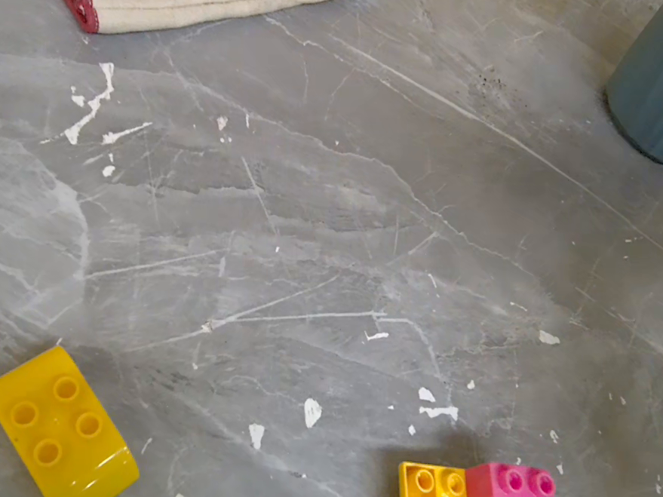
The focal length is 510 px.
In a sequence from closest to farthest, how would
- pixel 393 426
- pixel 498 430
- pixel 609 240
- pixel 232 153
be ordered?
pixel 393 426
pixel 498 430
pixel 232 153
pixel 609 240

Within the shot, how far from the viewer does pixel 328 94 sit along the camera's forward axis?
14.10 inches

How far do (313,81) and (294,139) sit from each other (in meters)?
0.06

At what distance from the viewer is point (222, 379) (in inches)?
9.05

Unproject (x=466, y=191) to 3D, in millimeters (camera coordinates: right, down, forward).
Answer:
(91, -35, 362)

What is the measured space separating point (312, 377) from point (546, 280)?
0.18m

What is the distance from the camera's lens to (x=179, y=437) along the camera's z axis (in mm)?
210

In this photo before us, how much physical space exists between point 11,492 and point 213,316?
0.355 ft

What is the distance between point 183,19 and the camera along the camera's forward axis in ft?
1.08

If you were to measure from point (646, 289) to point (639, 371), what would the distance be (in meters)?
0.07

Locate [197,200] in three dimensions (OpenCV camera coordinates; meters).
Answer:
(-0.073, -0.024, 0.275)

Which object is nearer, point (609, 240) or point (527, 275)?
point (527, 275)

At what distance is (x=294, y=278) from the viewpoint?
0.27 metres

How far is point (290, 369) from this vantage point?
0.24 meters

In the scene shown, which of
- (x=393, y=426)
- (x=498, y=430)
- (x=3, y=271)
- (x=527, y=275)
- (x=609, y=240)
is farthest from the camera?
(x=609, y=240)

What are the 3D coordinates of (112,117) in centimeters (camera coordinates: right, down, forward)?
(-12.1, -6.7, 28.0)

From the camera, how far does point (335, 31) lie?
39.5 cm

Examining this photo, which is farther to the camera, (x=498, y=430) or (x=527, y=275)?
(x=527, y=275)

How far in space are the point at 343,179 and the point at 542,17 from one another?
0.33m

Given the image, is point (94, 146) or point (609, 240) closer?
point (94, 146)

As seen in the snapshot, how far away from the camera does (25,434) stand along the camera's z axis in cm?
17.2

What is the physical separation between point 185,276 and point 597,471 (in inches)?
9.82

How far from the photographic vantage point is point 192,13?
1.093 ft
